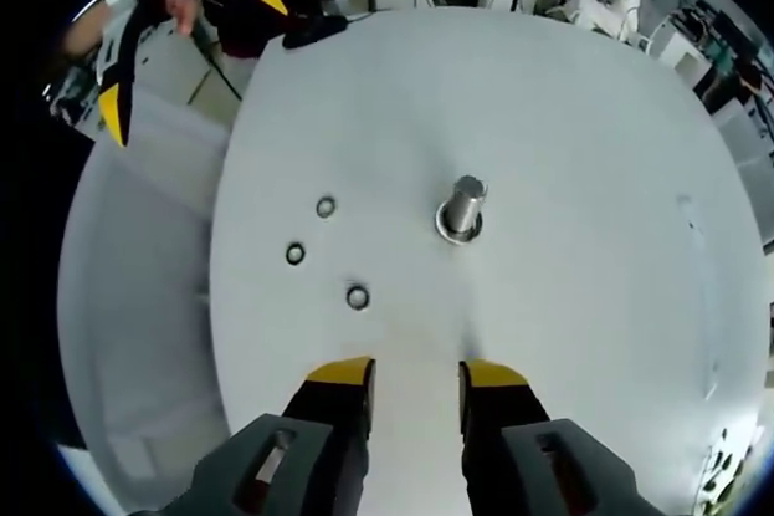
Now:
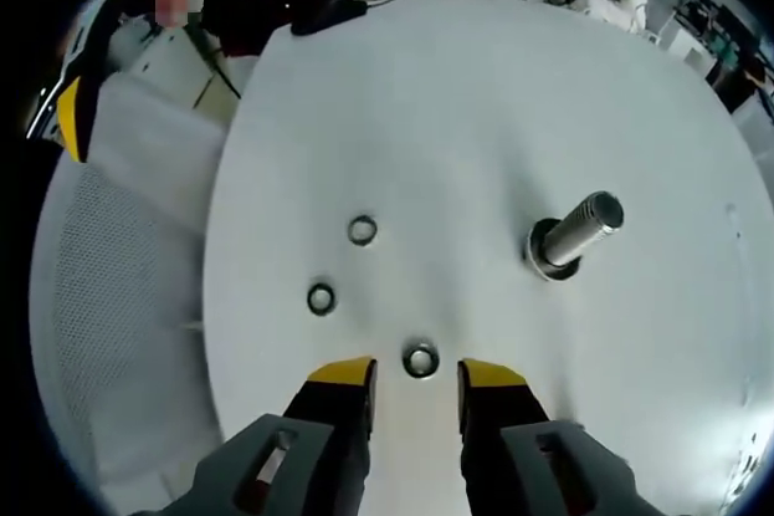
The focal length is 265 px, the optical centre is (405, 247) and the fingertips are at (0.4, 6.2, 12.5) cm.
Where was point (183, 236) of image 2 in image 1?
[191, 220]
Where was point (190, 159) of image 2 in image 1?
[197, 157]
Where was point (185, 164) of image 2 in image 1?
[193, 161]
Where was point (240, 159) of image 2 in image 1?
[241, 157]
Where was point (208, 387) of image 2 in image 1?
[211, 356]
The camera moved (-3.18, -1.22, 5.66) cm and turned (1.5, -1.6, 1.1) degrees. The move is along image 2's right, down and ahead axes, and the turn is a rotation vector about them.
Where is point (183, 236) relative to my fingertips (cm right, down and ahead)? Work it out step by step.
Match in image 1: (191, 220)
Lens distortion: too large to triangulate
Depth by eye ~ 16.4 cm
Right of the camera ~ -18.6 cm
Down from the camera ~ -0.9 cm
Offset = (right, down, depth) - fingertips = (-18.6, -0.9, 16.4) - (0.4, 6.2, 12.5) = (-19.0, -7.1, 3.9) cm
Between the fingers? no
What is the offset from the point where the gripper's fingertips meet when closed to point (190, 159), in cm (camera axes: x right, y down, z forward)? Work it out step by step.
Match in image 1: (197, 157)
Lens distortion: too large to triangulate
Depth by eye ~ 17.5 cm
Right of the camera ~ -19.9 cm
Down from the camera ~ -8.1 cm
Offset = (right, down, depth) - fingertips = (-19.9, -8.1, 17.5) - (0.4, 6.2, 12.5) = (-20.3, -14.3, 5.0) cm
Between the fingers? no
